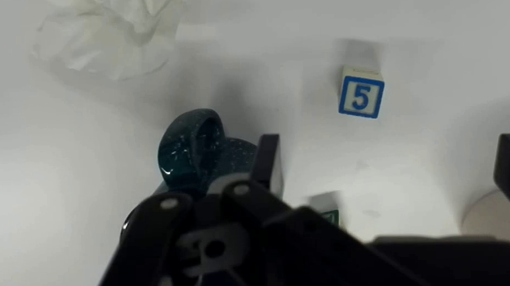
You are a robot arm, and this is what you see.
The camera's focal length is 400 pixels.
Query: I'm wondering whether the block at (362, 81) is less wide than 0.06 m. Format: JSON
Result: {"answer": true}
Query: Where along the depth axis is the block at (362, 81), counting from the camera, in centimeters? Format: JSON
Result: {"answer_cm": 29.9}
